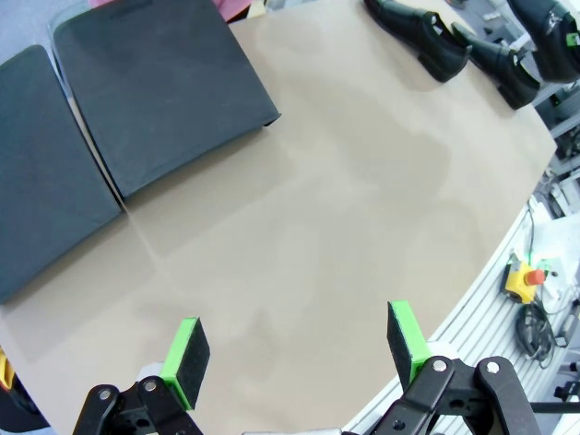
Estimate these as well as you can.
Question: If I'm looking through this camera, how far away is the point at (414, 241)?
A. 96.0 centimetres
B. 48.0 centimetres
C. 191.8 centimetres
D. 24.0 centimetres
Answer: B.

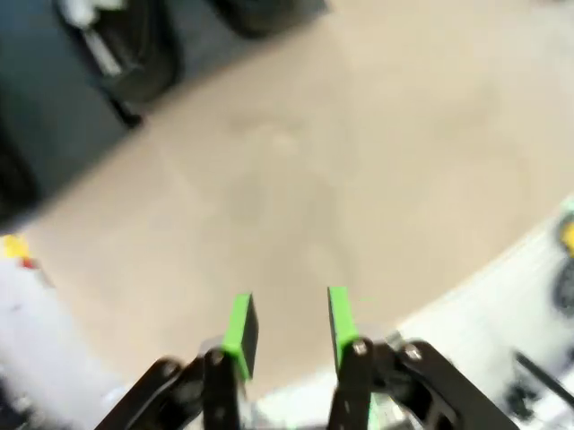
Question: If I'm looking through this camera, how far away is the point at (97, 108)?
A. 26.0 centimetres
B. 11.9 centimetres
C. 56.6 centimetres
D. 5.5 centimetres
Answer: A.

